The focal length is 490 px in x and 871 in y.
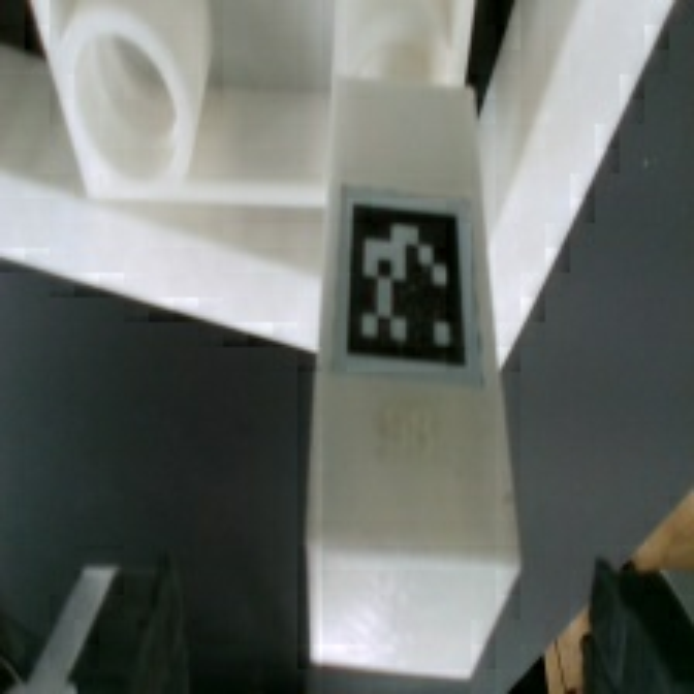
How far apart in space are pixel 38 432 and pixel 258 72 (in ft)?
0.563

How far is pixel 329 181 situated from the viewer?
9.4cm

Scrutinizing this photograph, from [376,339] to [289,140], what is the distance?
0.070 m

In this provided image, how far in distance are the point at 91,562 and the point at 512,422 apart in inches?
9.94

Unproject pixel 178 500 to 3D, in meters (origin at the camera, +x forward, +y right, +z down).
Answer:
(0.269, -0.095, 0.049)

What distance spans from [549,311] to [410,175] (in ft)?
0.413

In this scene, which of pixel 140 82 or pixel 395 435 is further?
pixel 140 82

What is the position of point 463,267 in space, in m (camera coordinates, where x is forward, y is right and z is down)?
(0.087, 0.020, -0.007)

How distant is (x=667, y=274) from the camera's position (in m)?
0.189

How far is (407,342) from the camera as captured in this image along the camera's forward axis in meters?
0.081

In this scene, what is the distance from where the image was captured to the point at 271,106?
0.145m

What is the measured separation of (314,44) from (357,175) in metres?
0.060

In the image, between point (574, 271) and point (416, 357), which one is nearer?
point (416, 357)

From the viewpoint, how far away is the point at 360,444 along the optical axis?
0.244ft

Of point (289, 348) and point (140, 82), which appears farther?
point (289, 348)

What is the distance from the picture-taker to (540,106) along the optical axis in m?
0.123

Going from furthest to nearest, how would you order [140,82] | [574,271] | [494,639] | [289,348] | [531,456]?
[494,639], [531,456], [289,348], [574,271], [140,82]

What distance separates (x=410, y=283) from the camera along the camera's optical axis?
0.085m

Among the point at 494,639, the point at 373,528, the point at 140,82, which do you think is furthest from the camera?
the point at 494,639

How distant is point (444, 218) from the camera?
0.298 ft

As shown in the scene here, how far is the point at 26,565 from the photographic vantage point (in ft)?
1.000

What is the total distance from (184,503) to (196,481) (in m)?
0.017

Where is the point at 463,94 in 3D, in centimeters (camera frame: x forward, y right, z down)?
(10.2, 2.3, -2.9)
